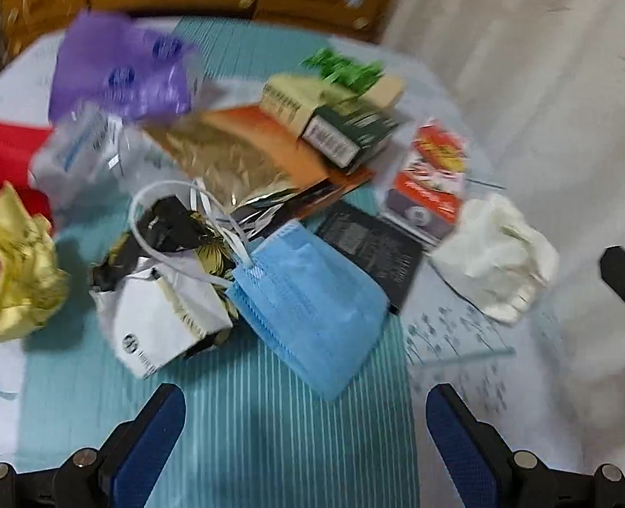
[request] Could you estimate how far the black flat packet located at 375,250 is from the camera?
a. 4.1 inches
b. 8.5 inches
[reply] b
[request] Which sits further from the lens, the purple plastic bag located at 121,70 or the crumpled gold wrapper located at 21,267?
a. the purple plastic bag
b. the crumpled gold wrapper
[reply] a
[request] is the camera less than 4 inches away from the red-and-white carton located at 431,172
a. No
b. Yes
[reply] a
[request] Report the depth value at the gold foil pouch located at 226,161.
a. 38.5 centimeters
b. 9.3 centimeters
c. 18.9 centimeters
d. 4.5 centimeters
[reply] c
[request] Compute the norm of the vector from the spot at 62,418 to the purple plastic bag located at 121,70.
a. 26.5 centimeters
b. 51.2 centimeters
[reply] a
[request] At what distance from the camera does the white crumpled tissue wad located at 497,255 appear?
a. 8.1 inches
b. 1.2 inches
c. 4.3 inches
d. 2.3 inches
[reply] a
